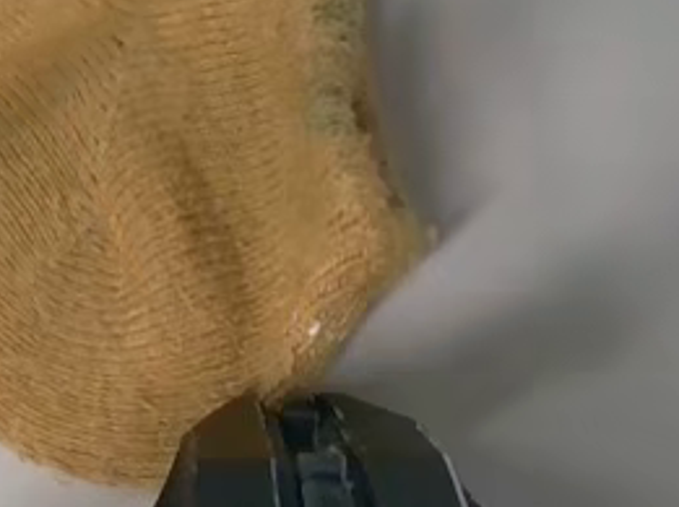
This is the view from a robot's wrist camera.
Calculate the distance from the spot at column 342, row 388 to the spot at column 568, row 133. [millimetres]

35 millimetres

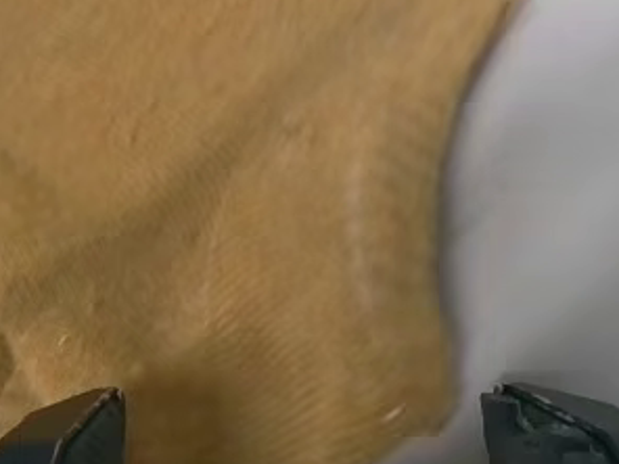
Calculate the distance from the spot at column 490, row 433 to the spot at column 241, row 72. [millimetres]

64 millimetres

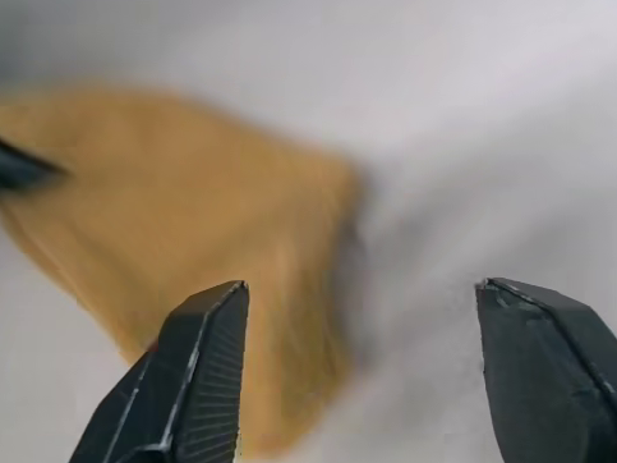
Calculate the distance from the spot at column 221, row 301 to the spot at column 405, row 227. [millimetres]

98 millimetres

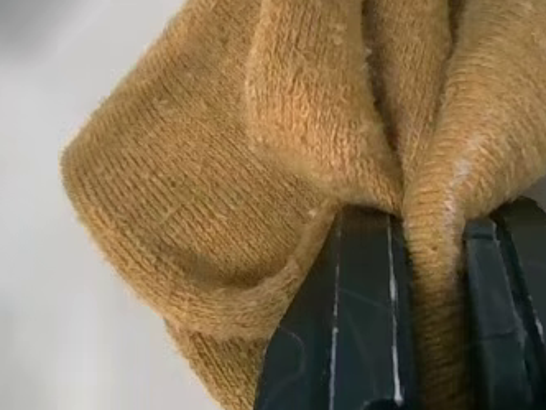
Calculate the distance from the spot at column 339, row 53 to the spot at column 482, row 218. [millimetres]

28 millimetres

